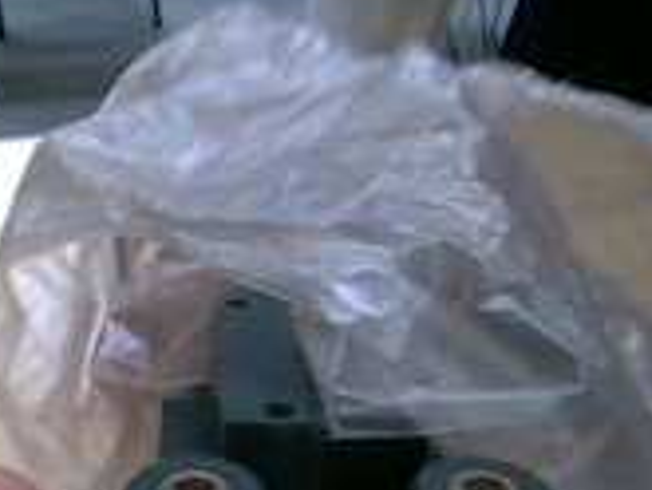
What distance separates the spot at column 333, row 476 from the camera?
=> 80mm
Distance of the spot at column 144, row 25 from the lens?
=> 2237mm
Please estimate how far the spot at column 144, row 25 lies from the spot at column 239, row 227.
=> 2216mm
Need depth of the spot at column 239, row 227 from the camera.
=> 146mm
How far is the spot at column 152, row 17 from where the picture was taken?
=> 2290mm
